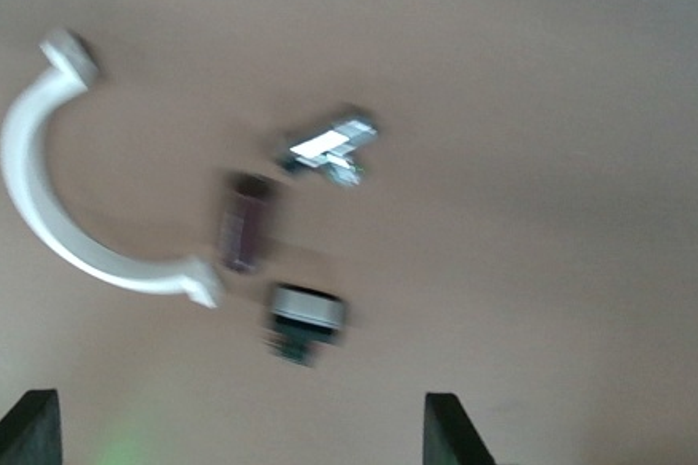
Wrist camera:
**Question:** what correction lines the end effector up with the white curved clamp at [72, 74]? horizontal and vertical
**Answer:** left: 11.3 centimetres, up: 11.4 centimetres

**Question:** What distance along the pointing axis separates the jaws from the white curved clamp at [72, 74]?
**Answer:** approx. 20.9 centimetres

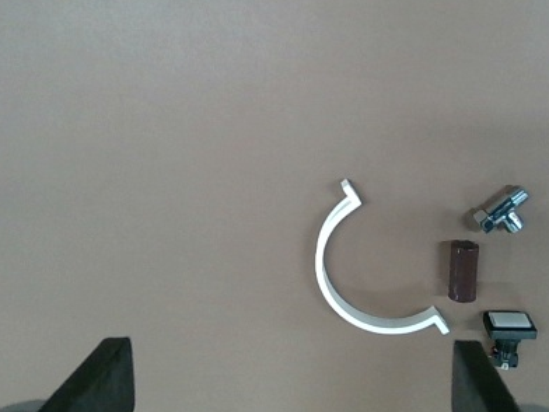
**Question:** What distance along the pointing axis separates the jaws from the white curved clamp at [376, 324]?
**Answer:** approx. 41.9 centimetres

